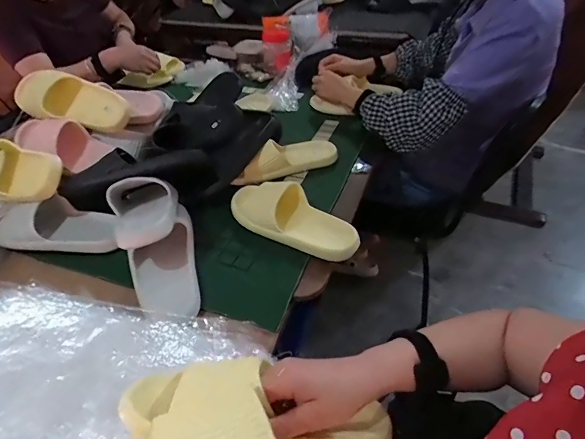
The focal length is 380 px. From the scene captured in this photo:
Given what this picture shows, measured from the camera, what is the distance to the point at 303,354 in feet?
4.399

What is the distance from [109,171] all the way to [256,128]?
1.142ft

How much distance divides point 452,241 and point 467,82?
102.8cm

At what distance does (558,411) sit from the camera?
0.246 metres

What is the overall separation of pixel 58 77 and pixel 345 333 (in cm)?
115.9

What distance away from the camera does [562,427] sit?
0.242 meters

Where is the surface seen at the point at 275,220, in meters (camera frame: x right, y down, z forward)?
(-0.030, 0.001, 0.665)

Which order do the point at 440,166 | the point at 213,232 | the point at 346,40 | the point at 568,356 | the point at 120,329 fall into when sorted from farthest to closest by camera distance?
the point at 346,40 → the point at 440,166 → the point at 213,232 → the point at 120,329 → the point at 568,356

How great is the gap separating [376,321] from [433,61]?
36.60 inches

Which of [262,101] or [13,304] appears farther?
[262,101]

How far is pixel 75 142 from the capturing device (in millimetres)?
786

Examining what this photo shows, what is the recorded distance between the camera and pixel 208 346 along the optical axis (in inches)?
19.06

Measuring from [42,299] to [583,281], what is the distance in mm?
1983

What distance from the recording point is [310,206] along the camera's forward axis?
69.2 cm

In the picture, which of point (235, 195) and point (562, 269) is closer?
point (235, 195)

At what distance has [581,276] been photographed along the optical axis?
166.5cm

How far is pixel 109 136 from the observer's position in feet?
2.720

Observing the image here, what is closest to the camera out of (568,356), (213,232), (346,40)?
(568,356)

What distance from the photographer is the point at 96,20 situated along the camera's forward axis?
1.484 m

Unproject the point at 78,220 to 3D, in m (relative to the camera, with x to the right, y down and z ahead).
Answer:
(-0.396, 0.001, 0.707)

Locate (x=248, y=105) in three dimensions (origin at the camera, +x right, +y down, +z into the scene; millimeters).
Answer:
(-127, -330, 1109)

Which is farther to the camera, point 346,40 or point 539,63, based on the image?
point 346,40

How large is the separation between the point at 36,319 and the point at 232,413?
1.242ft
